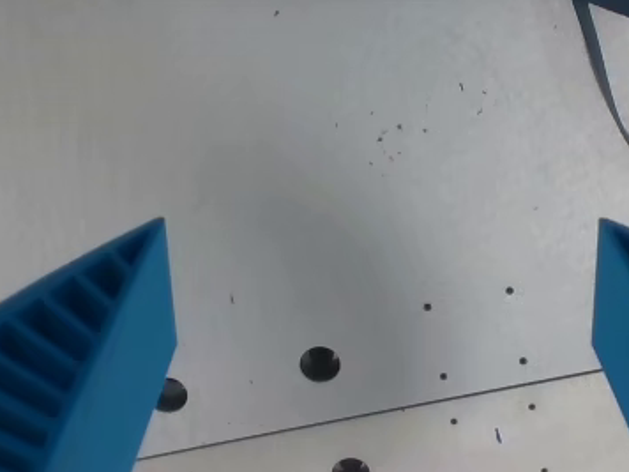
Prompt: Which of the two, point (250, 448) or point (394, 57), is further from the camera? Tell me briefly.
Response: Of point (250, 448) and point (394, 57), the camera is farther from point (250, 448).

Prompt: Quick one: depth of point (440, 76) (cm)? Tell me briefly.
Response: The camera sees point (440, 76) at a depth of 42 cm.

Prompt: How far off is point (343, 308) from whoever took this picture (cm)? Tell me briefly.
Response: The distance between the lens and point (343, 308) is 46 cm.

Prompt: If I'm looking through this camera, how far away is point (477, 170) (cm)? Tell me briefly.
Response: Seen from the camera, point (477, 170) lies at a depth of 43 cm.

